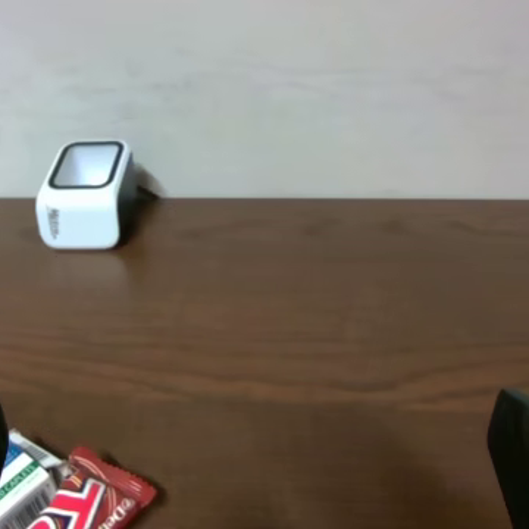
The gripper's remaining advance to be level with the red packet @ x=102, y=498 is 9.0 cm.
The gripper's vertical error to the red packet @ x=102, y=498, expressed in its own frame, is 12.9 cm down.
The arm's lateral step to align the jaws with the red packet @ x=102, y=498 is 6.9 cm to the left.
